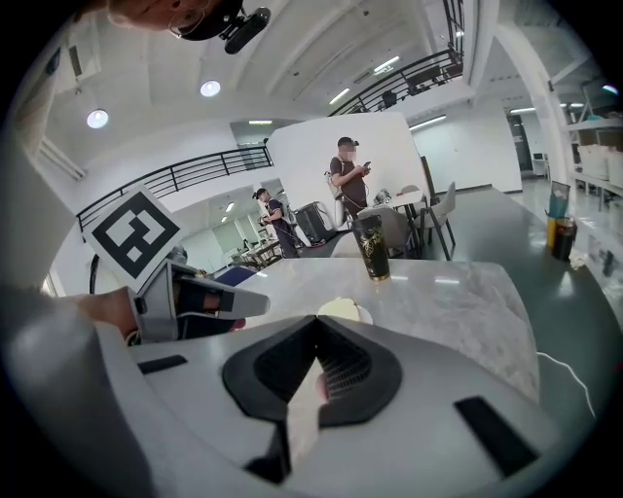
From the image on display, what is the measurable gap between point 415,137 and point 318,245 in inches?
156.37

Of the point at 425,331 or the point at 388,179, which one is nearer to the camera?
the point at 425,331

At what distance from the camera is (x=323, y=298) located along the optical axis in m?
0.43

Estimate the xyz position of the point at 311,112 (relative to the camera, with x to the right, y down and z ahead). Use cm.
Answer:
(-10.7, -492.9, 429.6)

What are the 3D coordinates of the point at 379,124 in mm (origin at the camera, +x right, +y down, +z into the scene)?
(1129, -2124, 1989)

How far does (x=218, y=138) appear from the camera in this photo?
10.983 feet

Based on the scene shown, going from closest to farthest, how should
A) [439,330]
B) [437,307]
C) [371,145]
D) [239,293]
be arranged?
1. [239,293]
2. [439,330]
3. [437,307]
4. [371,145]

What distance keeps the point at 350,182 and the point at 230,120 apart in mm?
4795

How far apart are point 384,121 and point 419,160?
0.90 m

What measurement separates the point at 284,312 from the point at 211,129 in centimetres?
548.8

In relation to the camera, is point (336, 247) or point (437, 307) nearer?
point (437, 307)

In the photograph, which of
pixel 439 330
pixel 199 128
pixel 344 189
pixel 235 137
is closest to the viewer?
pixel 439 330

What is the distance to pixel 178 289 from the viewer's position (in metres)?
0.09

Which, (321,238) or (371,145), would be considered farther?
(321,238)

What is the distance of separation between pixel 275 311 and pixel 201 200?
4193 millimetres

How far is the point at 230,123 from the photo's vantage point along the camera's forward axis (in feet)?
11.48

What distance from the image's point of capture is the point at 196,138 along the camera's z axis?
2.96 meters

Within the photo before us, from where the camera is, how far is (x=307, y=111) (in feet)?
13.82

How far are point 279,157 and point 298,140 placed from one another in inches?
32.14

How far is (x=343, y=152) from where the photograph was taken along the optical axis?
1.53 metres

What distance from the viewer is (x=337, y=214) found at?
2.04 metres

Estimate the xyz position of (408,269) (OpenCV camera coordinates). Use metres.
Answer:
(0.278, 0.069, 0.388)

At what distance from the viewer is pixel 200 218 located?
4.05 meters
